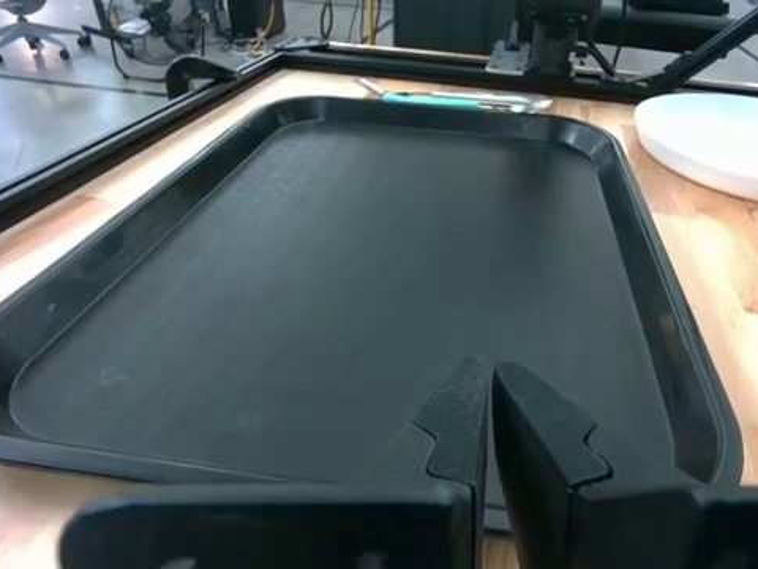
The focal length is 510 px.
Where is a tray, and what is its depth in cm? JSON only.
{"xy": [381, 239], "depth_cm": 35.8}
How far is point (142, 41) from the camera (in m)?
3.114
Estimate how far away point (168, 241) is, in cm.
34.1
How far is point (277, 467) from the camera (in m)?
0.218
